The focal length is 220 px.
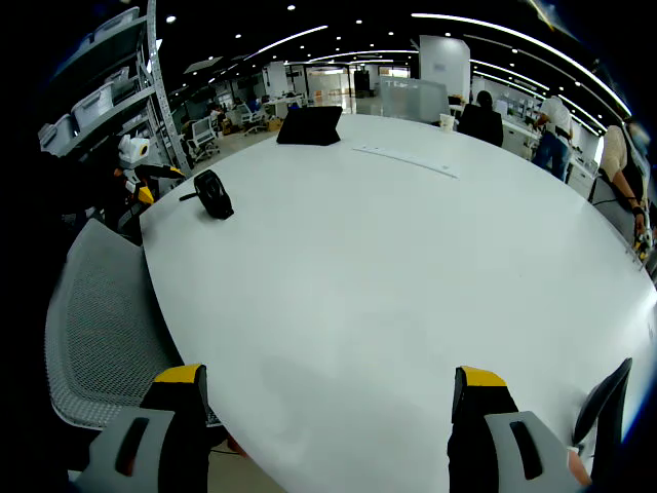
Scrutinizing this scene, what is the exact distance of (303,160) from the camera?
1.633 ft

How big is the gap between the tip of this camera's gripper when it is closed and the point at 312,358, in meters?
0.073

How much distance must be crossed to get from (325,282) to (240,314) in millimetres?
105

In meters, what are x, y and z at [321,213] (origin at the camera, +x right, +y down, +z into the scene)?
(-0.015, -0.074, 0.337)

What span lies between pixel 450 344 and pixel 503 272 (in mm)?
141

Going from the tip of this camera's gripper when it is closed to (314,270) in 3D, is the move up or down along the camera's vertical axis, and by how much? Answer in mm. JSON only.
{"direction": "up", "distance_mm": 49}

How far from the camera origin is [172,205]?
465 mm

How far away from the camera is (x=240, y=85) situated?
3.753m

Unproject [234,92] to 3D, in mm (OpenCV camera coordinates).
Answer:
(-2434, -4218, 3872)

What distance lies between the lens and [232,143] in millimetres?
3329

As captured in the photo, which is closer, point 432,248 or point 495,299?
point 495,299

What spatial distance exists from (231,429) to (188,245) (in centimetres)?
31.0

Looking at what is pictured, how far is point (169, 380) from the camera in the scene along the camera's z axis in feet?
0.239

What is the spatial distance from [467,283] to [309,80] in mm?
6010

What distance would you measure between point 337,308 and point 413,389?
0.113 metres

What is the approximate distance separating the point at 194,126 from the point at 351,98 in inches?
149.56

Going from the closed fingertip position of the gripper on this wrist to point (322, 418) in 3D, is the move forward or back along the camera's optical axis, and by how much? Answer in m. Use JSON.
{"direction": "forward", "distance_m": 0.023}

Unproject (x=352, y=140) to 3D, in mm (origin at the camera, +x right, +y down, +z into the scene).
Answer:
(65, -362, 583)

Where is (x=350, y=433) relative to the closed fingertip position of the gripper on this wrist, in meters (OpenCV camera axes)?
(0.012, 0.082, 0.012)

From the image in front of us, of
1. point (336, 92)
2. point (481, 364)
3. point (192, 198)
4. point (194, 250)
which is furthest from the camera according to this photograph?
point (336, 92)

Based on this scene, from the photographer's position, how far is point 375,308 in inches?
8.57

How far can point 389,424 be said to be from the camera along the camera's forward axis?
13.9 cm

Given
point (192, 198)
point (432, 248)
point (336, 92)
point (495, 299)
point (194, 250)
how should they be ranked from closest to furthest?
point (495, 299) < point (432, 248) < point (194, 250) < point (192, 198) < point (336, 92)

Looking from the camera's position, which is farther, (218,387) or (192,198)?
(192,198)

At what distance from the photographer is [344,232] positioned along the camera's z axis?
0.986 ft

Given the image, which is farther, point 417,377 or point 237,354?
point 237,354

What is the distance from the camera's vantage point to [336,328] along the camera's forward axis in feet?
0.681
